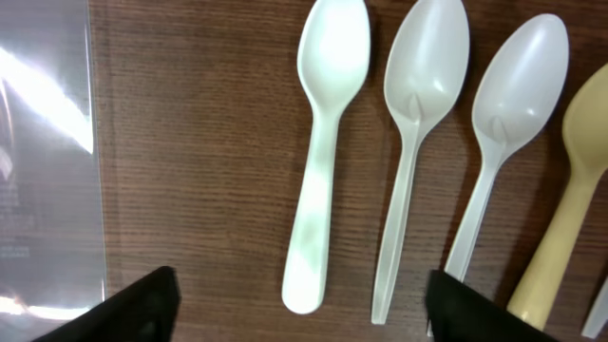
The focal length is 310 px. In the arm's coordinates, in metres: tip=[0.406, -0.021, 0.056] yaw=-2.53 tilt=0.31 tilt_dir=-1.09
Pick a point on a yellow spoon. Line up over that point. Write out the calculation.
Yellow spoon: at (585, 120)
Going straight down, the gripper lands at: (296, 221)
Error right in the picture: about 0.139 m
Error up in the picture: about 0.053 m
Picture right, in the arm's axes = (cos(yaw), sin(yaw)) = (cos(-2.53), sin(-2.53)) = (-0.819, -0.574)
Picture up, in the arm's axes = (-sin(yaw), cos(yaw)) = (0.574, -0.819)
Move = error right * picture right + error up * picture up = 0.139 * (-0.819, -0.574) + 0.053 * (0.574, -0.819) = (-0.083, -0.123) m
Goal = tip + move = (0.406, -0.021) + (-0.083, -0.123) = (0.323, -0.144) m
Length of the move = sqrt((-0.083)^2 + (-0.123)^2) = 0.148 m
Lined up before moving (within 0.02 m)? 0.148 >= 0.02, so no
